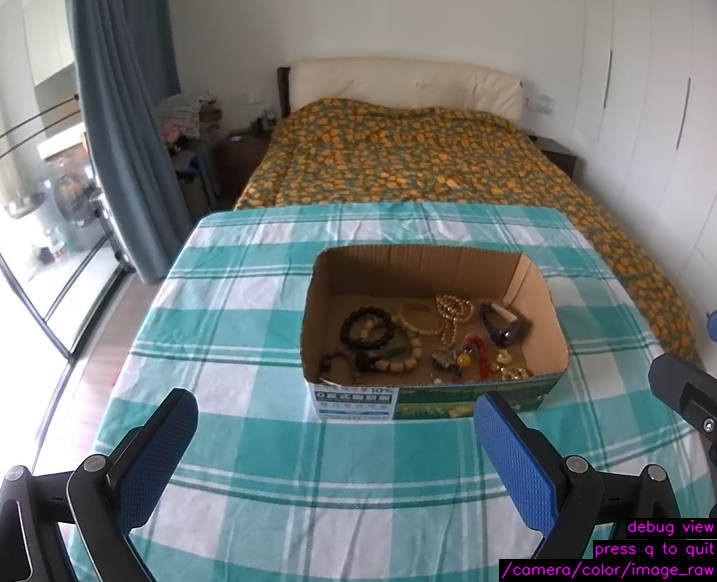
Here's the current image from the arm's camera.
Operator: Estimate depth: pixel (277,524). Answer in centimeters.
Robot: About 25.9 centimeters
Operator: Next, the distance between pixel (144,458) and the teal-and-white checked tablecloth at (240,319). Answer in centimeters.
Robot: About 41.1 centimeters
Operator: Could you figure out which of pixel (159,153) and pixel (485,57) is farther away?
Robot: Pixel (485,57)
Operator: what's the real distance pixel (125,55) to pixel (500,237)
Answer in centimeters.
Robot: About 182.0 centimeters
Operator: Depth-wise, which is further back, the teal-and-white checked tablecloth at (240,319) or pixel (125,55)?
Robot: Pixel (125,55)
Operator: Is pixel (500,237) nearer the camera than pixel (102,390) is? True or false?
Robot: True
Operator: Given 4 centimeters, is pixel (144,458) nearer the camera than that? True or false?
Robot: False
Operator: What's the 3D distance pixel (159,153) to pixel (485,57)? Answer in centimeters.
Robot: About 224.9 centimeters
